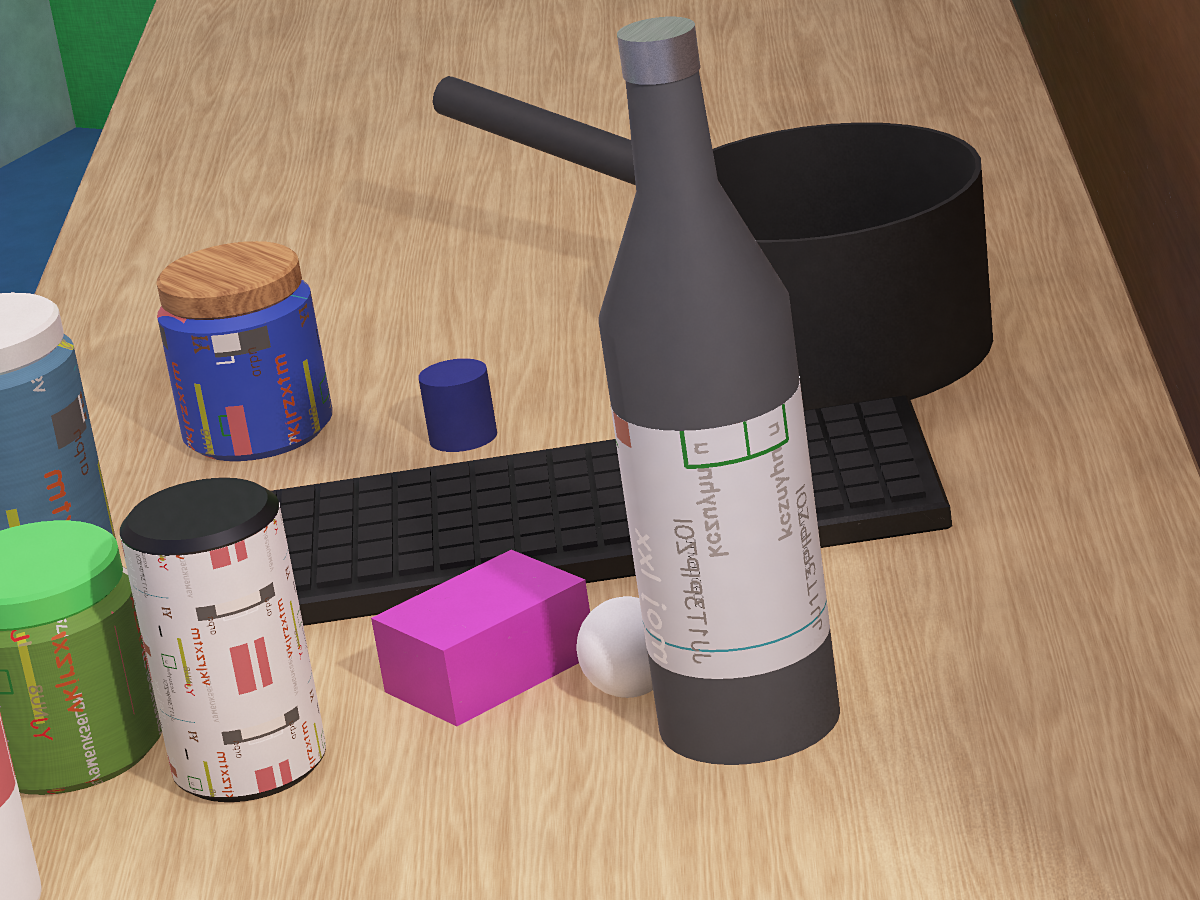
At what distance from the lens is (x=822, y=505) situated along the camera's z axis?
1.537 meters

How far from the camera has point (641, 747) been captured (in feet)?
4.556

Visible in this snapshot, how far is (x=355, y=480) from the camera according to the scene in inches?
64.66

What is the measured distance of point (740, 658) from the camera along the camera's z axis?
134.4 centimetres

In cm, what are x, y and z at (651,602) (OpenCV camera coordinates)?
(2.1, 6.2, 135.4)

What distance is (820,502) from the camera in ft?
5.052

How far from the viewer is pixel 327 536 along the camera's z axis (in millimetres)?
1580

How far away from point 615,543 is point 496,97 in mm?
377

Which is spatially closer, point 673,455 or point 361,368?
point 673,455

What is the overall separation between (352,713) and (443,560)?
0.114 m

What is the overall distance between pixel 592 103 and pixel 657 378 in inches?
35.35

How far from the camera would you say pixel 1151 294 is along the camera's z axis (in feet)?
6.859

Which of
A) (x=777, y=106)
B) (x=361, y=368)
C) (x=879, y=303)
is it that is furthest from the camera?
(x=777, y=106)

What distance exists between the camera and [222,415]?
1703 millimetres

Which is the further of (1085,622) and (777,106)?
(777,106)

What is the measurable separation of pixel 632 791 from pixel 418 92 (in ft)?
3.203

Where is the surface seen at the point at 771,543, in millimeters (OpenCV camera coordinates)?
(68, 37, 1329)
